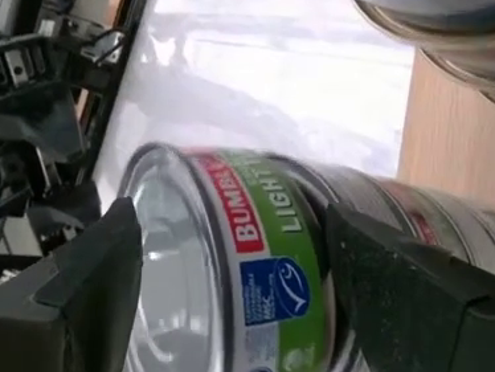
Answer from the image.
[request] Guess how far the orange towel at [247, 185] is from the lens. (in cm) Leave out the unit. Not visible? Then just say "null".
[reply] null
